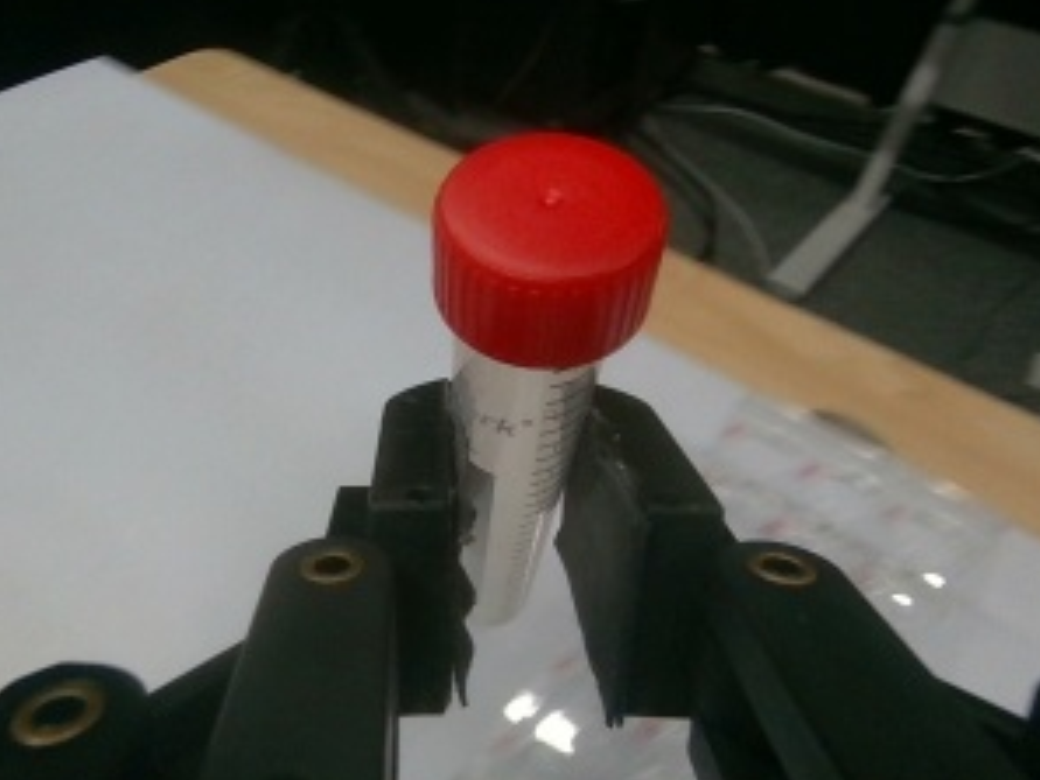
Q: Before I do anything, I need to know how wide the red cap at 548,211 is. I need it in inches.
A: About 0.7in across.
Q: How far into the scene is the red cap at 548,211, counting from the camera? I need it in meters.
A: The red cap at 548,211 sits about 0.057m away.
